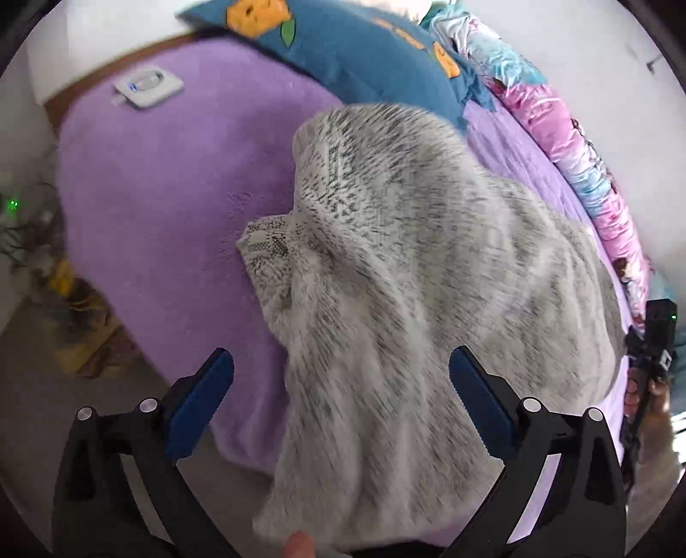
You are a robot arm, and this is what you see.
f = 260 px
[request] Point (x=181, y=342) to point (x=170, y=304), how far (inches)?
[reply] 0.9 inches
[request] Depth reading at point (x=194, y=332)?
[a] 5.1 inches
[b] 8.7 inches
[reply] [a]
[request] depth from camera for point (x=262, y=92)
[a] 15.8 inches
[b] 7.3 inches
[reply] [b]
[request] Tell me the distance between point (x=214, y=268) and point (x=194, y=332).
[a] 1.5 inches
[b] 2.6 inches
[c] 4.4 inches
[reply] [a]
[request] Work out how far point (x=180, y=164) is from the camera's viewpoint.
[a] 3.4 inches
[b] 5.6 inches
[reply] [b]
